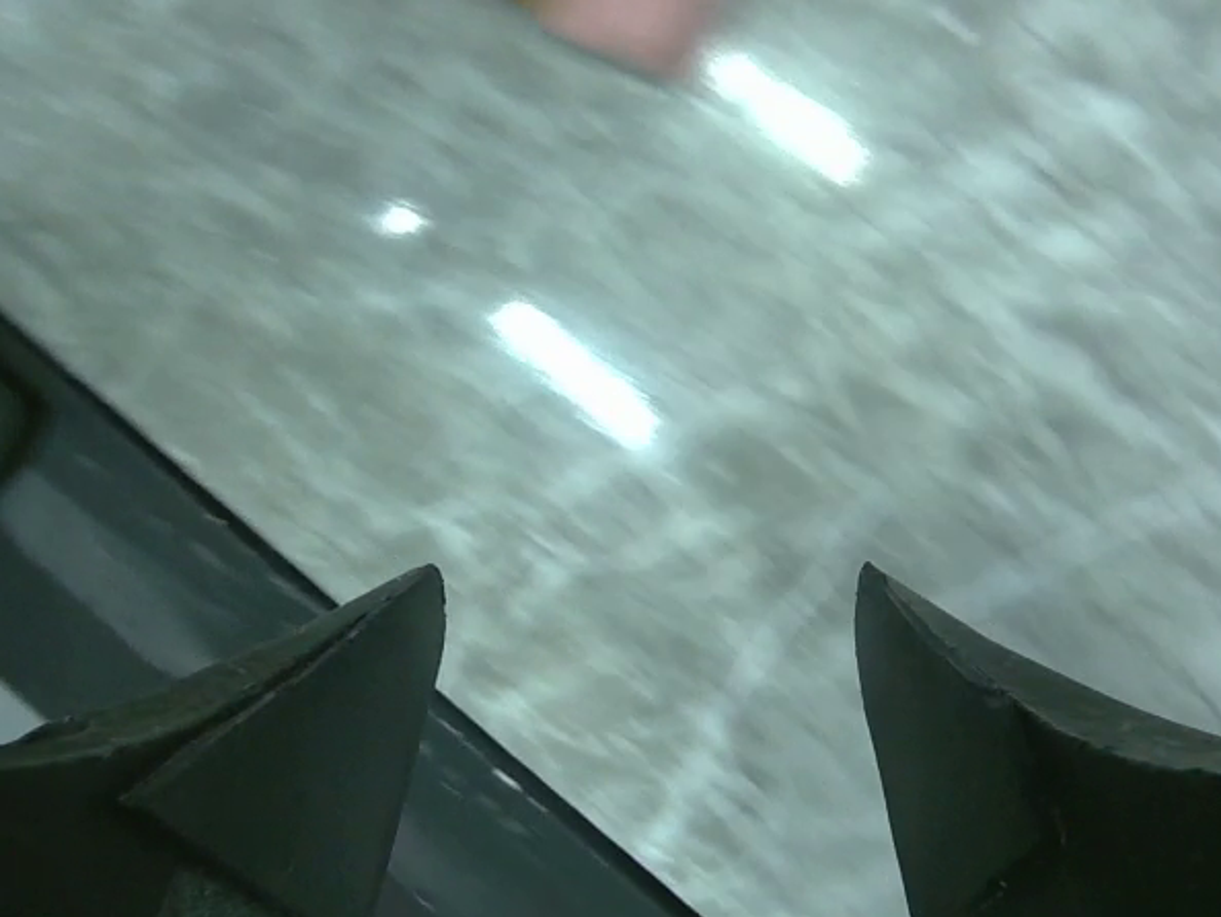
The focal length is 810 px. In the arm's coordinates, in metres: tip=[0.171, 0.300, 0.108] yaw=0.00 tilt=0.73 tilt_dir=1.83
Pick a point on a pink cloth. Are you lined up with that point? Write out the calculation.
Pink cloth: pixel (650, 35)
Where the gripper would land if it went straight down: (732, 494)
Error right in the image ≈ -0.024 m
Error up in the image ≈ 0.130 m
Image right, in the arm's axes = (cos(yaw), sin(yaw)) = (cos(0.00), sin(0.00)) = (1.000, 0.000)
Image up, in the arm's axes = (-sin(yaw), cos(yaw)) = (0.000, 1.000)
Move = error right × image right + error up × image up = -0.024 × (1.000, 0.000) + 0.130 × (0.000, 1.000) = (-0.024, 0.130) m
Goal = tip + move = (0.171, 0.300) + (-0.024, 0.130) = (0.147, 0.430) m
Distance to move = √((-0.024)² + 0.130²) = 0.132 m
Lined up (within 0.02 m)? 0.132 ≥ 0.02, so no
